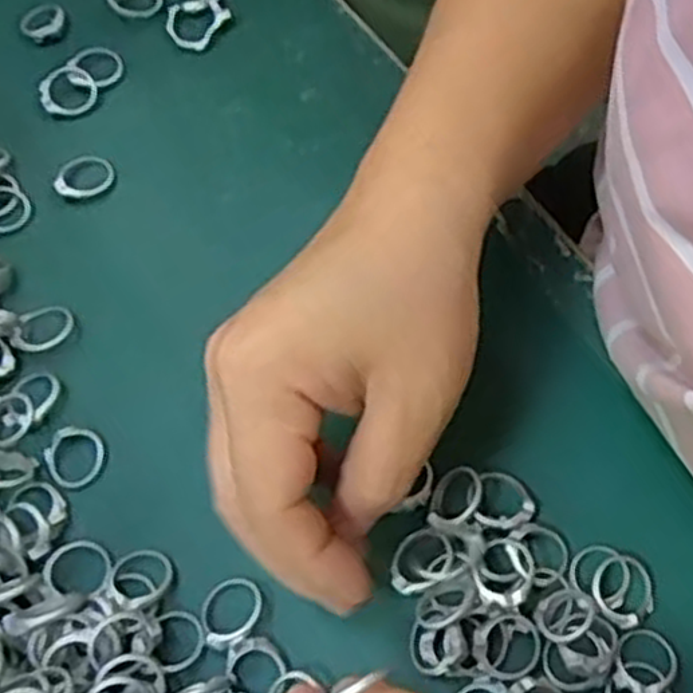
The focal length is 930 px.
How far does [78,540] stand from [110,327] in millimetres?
83

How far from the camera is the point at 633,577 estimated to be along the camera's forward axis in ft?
0.967

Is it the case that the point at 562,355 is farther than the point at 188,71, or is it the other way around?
the point at 188,71

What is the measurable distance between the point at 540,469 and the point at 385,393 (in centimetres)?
9.0

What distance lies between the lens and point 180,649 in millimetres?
322

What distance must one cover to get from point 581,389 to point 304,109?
0.173 metres

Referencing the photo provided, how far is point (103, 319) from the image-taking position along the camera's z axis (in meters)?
0.384

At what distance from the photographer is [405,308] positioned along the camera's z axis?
10.14 inches

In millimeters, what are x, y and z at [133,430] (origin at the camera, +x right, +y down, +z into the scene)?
(-75, 31, 365)

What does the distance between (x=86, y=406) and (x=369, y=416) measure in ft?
0.475

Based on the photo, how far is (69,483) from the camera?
35.6cm

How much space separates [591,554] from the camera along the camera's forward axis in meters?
0.300

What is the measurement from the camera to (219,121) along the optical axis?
414mm

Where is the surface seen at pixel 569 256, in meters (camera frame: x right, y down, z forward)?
(0.087, -0.035, 0.351)

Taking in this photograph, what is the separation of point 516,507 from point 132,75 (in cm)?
25.8

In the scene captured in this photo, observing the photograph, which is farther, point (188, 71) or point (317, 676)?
point (188, 71)

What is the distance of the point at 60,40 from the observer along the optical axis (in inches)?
17.50

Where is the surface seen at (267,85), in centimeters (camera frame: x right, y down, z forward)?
(-3.2, -11.4, 41.7)

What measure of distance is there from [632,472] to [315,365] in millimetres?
126

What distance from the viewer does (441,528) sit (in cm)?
31.0
